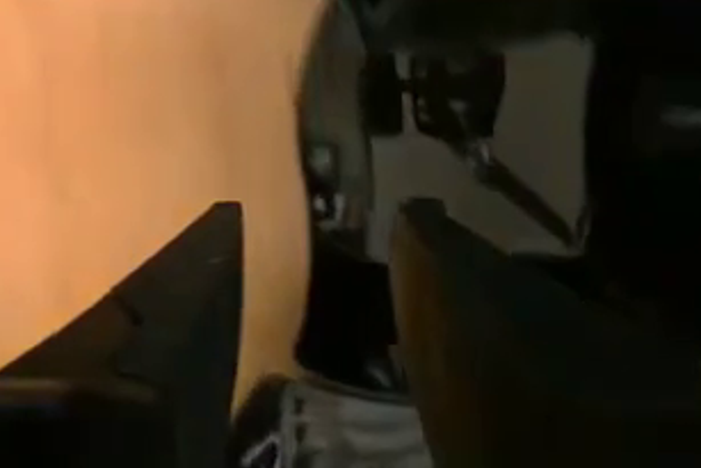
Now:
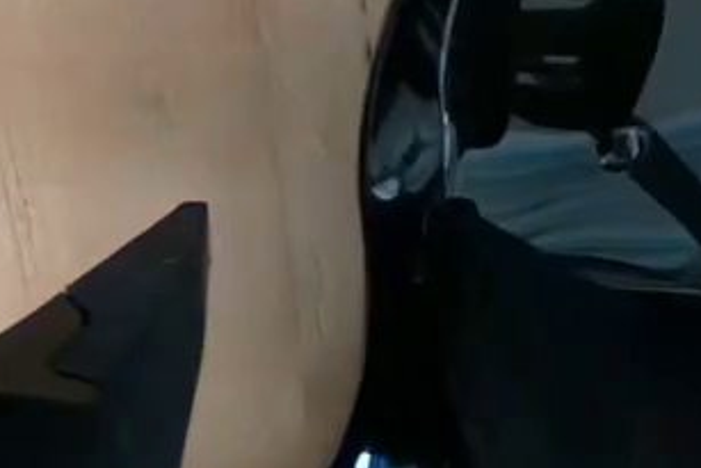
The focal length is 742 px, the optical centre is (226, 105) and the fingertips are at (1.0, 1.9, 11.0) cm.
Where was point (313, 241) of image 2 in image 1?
[260, 204]
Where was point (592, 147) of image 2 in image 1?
[452, 154]
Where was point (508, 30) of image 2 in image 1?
[392, 83]
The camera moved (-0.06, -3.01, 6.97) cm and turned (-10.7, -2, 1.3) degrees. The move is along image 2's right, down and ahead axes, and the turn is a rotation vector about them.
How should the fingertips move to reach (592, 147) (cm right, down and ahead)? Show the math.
Match in image 1: (452, 154)
Lens distortion: small
Corrected for the turn = (452, 154) rotated by (10.7, 2, -1.3) degrees = (482, 9)
Shift in y = 9 - 147 = -138 px
Pixels from centre = 9 - 105 = -96 px
Depth = (focal length · move down - pixels from centre · move ahead) / shift = (742 · (-3.01) - (-96) · 6.97) / (-138) = (-2233.42 - (-669.12)) / (-138) = -1564.3 / (-138) = 11.3 cm
Right of the camera = (x - centre x) · depth / focal length = (592 - 226) · 11.3 / 742 = 5.6 cm
Down from the camera = (y - centre y) · depth / focal length = (147 - 105) · 11.3 / 742 = 0.6 cm
From the fingertips = (right, down, depth) - fingertips = (5.6, 0.6, 11.3) - (1.0, 1.9, 11.0) = (4.6, -1.3, 0.3) cm
Between the fingers? maybe
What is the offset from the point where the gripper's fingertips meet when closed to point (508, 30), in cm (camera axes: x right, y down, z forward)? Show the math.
Match in image 1: (392, 83)
Lens distortion: small
Corrected for the turn = (392, 83) rotated by (10.7, 2, -1.3) degrees = (422, -63)
Shift in y = -63 - 30 = -93 px
Pixels from centre = -63 - 105 = -168 px
Depth = (focal length · move down - pixels from centre · move ahead) / shift = (742 · (-3.01) - (-168) · 6.97) / (-93) = (-2233.42 - (-1170.96)) / (-93) = -1062.46 / (-93) = 11.4 cm
Right of the camera = (x - centre x) · depth / focal length = (508 - 226) · 11.4 / 742 = 4.3 cm
Down from the camera = (y - centre y) · depth / focal length = (30 - 105) · 11.4 / 742 = -1.2 cm
From the fingertips = (right, down, depth) - fingertips = (4.3, -1.2, 11.4) - (1.0, 1.9, 11.0) = (3.3, -3.1, 0.4) cm
Between the fingers? no
